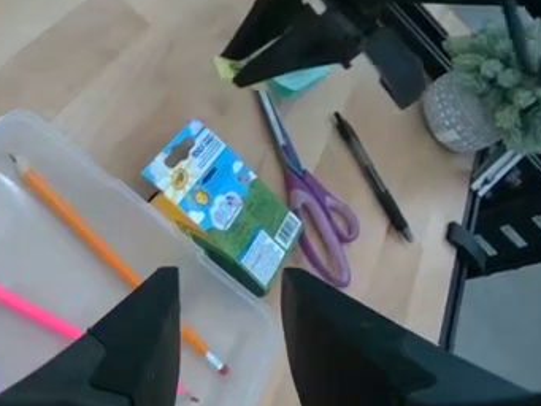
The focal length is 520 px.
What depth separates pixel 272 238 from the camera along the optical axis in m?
0.364

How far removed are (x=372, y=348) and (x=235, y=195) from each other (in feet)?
0.949

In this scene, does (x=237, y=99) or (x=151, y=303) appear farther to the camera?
(x=237, y=99)

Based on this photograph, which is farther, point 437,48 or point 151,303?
point 437,48

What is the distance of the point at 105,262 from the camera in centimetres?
30.7

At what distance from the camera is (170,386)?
87 millimetres

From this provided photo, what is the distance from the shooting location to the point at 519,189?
2.435 feet

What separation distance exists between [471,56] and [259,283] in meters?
0.361

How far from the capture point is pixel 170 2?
431mm

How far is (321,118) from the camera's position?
50.2 cm

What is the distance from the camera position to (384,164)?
1.768 ft

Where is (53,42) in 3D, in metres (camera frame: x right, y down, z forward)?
(-0.152, -0.114, 0.342)

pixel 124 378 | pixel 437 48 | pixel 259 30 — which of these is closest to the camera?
pixel 124 378

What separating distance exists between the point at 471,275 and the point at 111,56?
1.411ft

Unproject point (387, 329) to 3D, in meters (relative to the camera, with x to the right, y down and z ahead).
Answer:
(0.017, 0.019, 0.079)

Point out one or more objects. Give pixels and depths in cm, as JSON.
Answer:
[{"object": "orange pencil", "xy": [103, 256], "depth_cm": 30.4}, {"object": "pink pencil", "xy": [18, 302], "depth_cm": 25.9}]

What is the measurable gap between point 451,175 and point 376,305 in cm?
22.6

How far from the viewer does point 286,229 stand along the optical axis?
0.377 m
